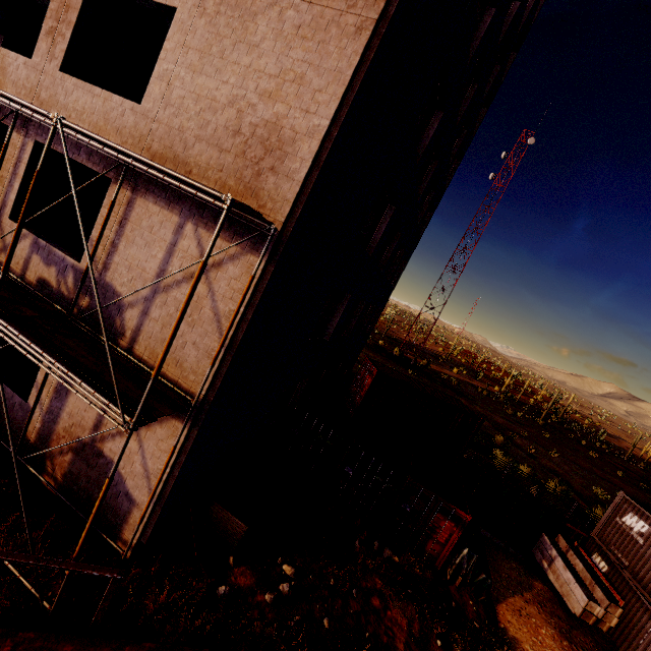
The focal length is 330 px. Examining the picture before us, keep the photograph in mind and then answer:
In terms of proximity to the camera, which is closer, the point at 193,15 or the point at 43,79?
the point at 193,15

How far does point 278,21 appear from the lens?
6.50 meters

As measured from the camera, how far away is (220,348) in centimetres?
659

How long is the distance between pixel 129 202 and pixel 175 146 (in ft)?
5.55

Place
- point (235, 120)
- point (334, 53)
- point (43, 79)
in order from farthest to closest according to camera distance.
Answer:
point (43, 79) → point (235, 120) → point (334, 53)

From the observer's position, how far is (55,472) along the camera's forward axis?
27.0 feet

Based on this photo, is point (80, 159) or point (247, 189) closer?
point (247, 189)

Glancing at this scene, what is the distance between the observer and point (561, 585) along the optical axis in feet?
46.3

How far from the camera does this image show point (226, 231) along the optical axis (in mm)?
6840

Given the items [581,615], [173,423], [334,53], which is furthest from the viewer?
[581,615]

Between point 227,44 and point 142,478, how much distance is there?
9.67 m

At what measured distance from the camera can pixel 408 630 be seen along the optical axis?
9273mm

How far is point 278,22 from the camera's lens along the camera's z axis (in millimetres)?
6504

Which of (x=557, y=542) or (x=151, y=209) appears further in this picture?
(x=557, y=542)

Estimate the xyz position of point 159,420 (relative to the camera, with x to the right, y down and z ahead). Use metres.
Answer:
(-3.74, 2.14, 7.33)

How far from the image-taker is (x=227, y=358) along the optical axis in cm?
701

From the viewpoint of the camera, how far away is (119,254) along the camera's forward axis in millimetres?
7648

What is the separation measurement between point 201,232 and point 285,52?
393cm

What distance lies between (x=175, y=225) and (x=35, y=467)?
734 centimetres

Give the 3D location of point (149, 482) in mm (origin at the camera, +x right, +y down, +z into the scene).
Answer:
(-4016, 3576, 7406)

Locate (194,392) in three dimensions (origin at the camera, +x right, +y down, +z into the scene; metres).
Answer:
(-2.84, 1.45, 7.06)

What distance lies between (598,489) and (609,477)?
21.6 m

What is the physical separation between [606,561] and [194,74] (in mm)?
23346
